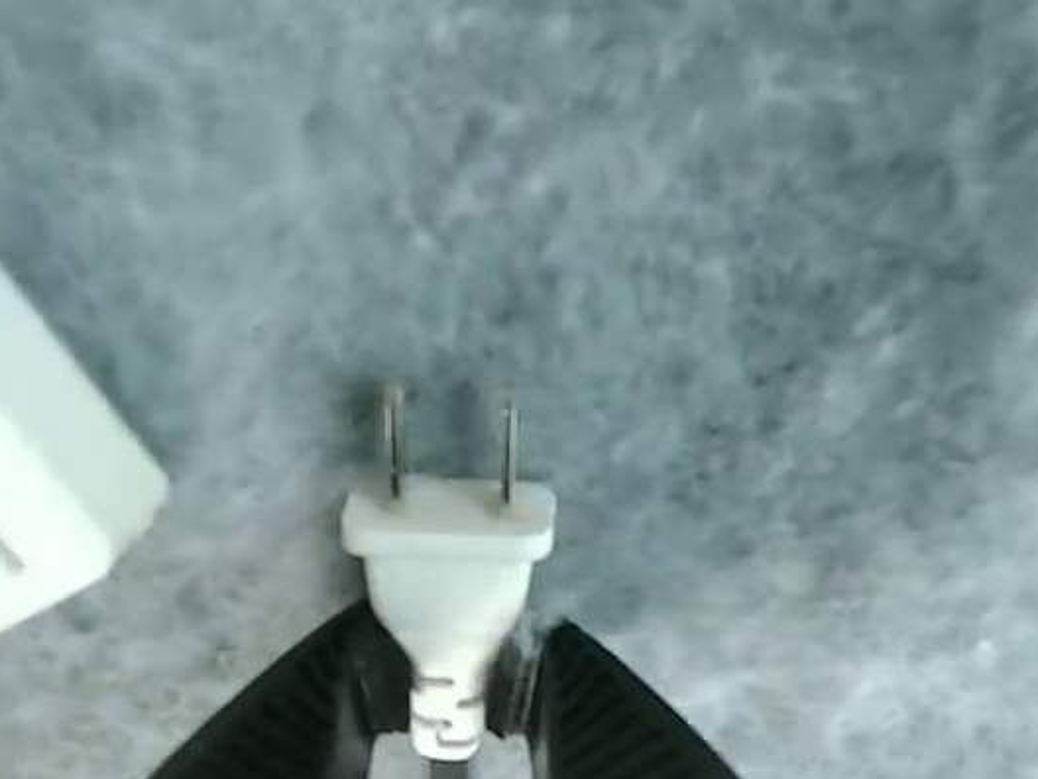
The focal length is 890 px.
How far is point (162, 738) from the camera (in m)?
0.128
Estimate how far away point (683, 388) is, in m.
0.108
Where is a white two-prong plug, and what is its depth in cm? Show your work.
Position in the image: (449, 549)
Edge pixels: (343, 534), (526, 602)
Size in the image = √((526 − 343)² + (602 − 534)²) = 195 px
True size ≈ 2.3 cm
Distance from the camera = focal length × true size ÷ size in the image = 890 × 2.3 ÷ 195 = 10.5 cm
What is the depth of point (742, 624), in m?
0.123
